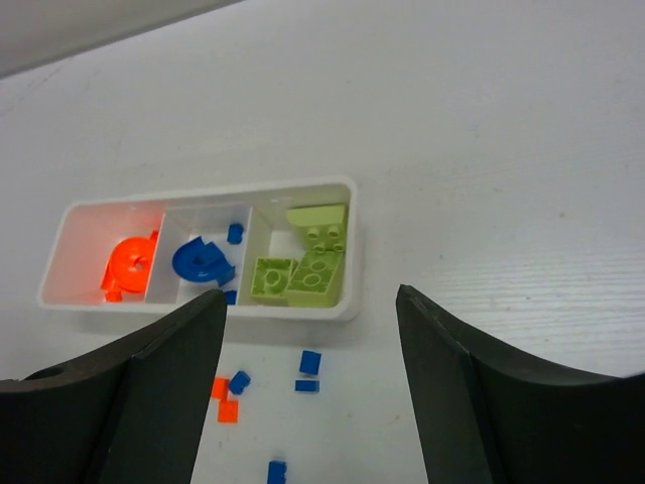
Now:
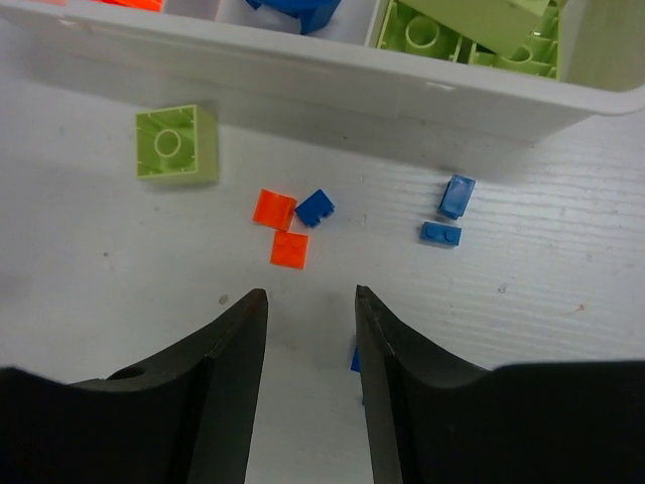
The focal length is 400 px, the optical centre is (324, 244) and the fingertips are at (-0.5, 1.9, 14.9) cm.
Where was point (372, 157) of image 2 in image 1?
[268, 345]
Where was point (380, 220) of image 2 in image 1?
[277, 383]
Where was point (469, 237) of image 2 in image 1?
[326, 385]
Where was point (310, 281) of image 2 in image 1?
[242, 429]
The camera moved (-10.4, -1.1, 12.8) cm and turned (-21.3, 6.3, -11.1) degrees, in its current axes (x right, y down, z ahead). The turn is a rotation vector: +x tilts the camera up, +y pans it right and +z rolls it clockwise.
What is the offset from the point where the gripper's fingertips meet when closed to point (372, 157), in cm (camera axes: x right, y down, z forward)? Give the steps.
Match in image 1: (268, 345)
Lens distortion: small
Without the rotation = (268, 345) rotated by (21.3, -6.3, 11.1) degrees = (219, 178)
Parallax in x = 219 - 372 = -153 px
Pixels from centre = 219 - 324 = -105 px
Depth = (focal length * move right - pixels from centre * move ahead) / parallax = (400 * (-10.4) - (-105) * 12.8) / (-153) = (-4160 - (-1344)) / (-153) = -2816 / (-153) = 18.4 cm
Right of the camera = (x - centre x) * depth / focal length = (372 - 324) * 18.4 / 400 = 2.2 cm
Down from the camera = (y - centre y) * depth / focal length = (157 - 244) * 18.4 / 400 = -4.0 cm
From the fingertips = (right, down, depth) - fingertips = (2.2, -4.0, 18.4) - (-0.5, 1.9, 14.9) = (2.7, -5.9, 3.5) cm
Would closing now pinch that exact spot? no
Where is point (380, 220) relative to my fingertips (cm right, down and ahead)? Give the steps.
Match in image 1: (277, 383)
Lens distortion: small
Without the rotation = (277, 383) rotated by (21.3, -6.3, 11.1) degrees = (224, 216)
Parallax in x = 224 - 380 = -156 px
Pixels from centre = 224 - 324 = -100 px
Depth = (focal length * move right - pixels from centre * move ahead) / parallax = (400 * (-10.4) - (-100) * 12.8) / (-156) = (-4160 - (-1280)) / (-156) = -2880 / (-156) = 18.5 cm
Right of the camera = (x - centre x) * depth / focal length = (380 - 324) * 18.5 / 400 = 2.6 cm
Down from the camera = (y - centre y) * depth / focal length = (220 - 244) * 18.5 / 400 = -1.1 cm
From the fingertips = (right, down, depth) - fingertips = (2.6, -1.1, 18.5) - (-0.5, 1.9, 14.9) = (3.1, -3.0, 3.6) cm
Would closing now pinch that exact spot? no
